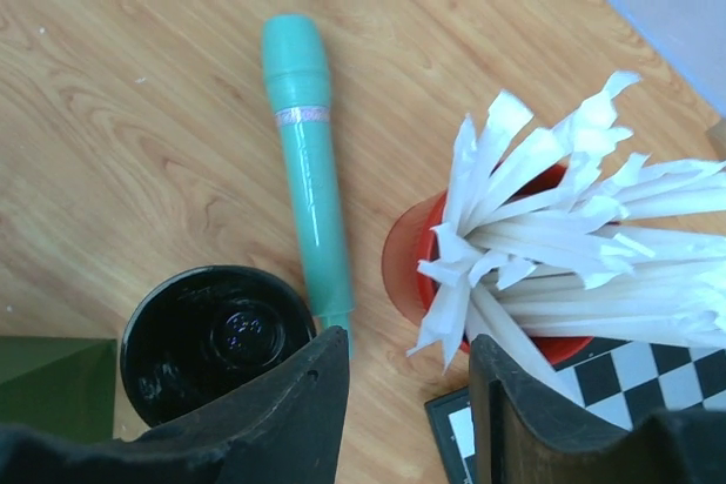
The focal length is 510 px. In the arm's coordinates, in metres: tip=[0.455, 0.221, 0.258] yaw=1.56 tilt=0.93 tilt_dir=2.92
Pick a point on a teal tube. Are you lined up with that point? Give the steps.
Teal tube: pixel (295, 64)
Spot straight below the gripper: (343, 311)
Gap right in the picture ≈ -0.033 m
Gap up in the picture ≈ 0.162 m
Picture right, in the arm's axes = (cos(yaw), sin(yaw)) = (cos(1.56), sin(1.56)) = (0.011, 1.000)
Picture up, in the arm's axes = (-sin(yaw), cos(yaw)) = (-1.000, 0.011)
Move = gap right * picture right + gap up * picture up = -0.033 * (0.011, 1.000) + 0.162 * (-1.000, 0.011) = (-0.162, -0.031) m
Goal = tip + move = (0.455, 0.221) + (-0.162, -0.031) = (0.293, 0.190) m
Length of the move = sqrt((-0.162)^2 + (-0.031)^2) = 0.165 m
Lined up (within 0.02 m)? 0.165 >= 0.02, so no
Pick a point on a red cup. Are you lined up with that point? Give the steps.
Red cup: pixel (400, 255)
Spot straight below the gripper: (343, 311)
Gap right in the picture ≈ 0.039 m
Gap up in the picture ≈ 0.038 m
Picture right, in the arm's axes = (cos(yaw), sin(yaw)) = (cos(1.56), sin(1.56)) = (0.011, 1.000)
Picture up, in the arm's axes = (-sin(yaw), cos(yaw)) = (-1.000, 0.011)
Move = gap right * picture right + gap up * picture up = 0.039 * (0.011, 1.000) + 0.038 * (-1.000, 0.011) = (-0.038, 0.039) m
Goal = tip + move = (0.455, 0.221) + (-0.038, 0.039) = (0.417, 0.260) m
Length of the move = sqrt((-0.038)^2 + 0.039^2) = 0.054 m
Lined up (within 0.02 m)? 0.054 >= 0.02, so no
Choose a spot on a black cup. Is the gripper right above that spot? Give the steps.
Black cup: pixel (222, 322)
Spot straight below the gripper: (343, 311)
Gap right in the picture ≈ -0.077 m
Gap up in the picture ≈ -0.006 m
Picture right, in the arm's axes = (cos(yaw), sin(yaw)) = (cos(1.56), sin(1.56)) = (0.011, 1.000)
Picture up, in the arm's axes = (-sin(yaw), cos(yaw)) = (-1.000, 0.011)
Move = gap right * picture right + gap up * picture up = -0.077 * (0.011, 1.000) + (-0.006) * (-1.000, 0.011) = (0.005, -0.077) m
Goal = tip + move = (0.455, 0.221) + (0.005, -0.077) = (0.460, 0.144) m
Length of the move = sqrt(0.005^2 + (-0.077)^2) = 0.077 m
Lined up (within 0.02 m)? 0.077 >= 0.02, so no
